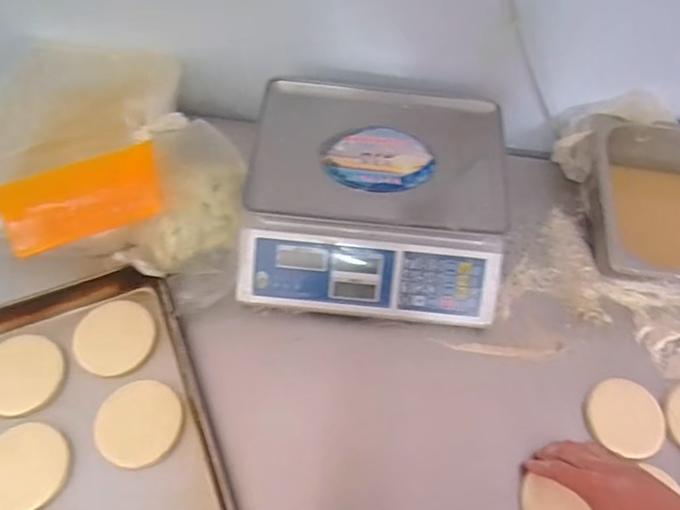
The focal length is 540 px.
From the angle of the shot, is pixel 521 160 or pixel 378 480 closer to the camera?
pixel 378 480

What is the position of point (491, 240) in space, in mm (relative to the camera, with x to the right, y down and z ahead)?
(197, -19, 688)

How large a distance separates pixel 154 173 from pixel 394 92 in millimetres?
371

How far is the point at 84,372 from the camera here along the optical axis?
0.679 metres

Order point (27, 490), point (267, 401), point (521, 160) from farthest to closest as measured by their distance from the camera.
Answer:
point (521, 160), point (267, 401), point (27, 490)

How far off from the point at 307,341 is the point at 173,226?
0.226 metres

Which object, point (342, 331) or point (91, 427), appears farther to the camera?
point (342, 331)

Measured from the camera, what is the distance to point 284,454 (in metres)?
0.716

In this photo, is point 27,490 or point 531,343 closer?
point 27,490

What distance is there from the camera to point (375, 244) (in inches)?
26.86

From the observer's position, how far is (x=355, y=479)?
0.725m

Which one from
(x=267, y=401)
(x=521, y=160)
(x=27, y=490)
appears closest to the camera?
(x=27, y=490)

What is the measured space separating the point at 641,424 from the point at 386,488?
1.110 feet

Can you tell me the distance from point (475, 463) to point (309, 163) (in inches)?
17.80

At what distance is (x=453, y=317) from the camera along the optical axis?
69.0 centimetres

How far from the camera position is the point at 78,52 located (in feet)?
2.568

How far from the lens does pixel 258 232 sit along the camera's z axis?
2.232 ft

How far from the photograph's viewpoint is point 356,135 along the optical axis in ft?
2.426

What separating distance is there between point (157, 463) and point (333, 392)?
0.230 metres

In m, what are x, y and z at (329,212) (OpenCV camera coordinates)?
(-0.012, -0.054, 0.678)

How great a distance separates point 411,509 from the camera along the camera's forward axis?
28.18 inches

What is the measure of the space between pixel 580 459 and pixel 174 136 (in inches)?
24.45

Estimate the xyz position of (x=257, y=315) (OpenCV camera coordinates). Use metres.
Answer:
(-0.109, 0.080, 0.718)
